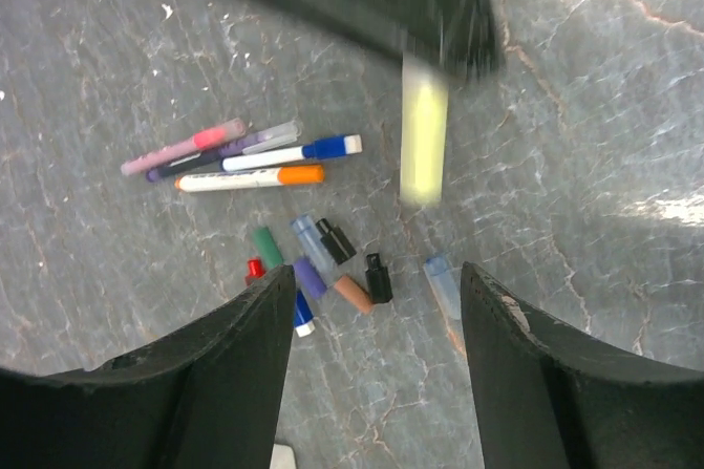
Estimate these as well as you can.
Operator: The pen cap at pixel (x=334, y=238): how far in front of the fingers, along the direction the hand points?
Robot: 0.106 meters.
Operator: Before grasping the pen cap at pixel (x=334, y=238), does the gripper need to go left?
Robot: Yes.
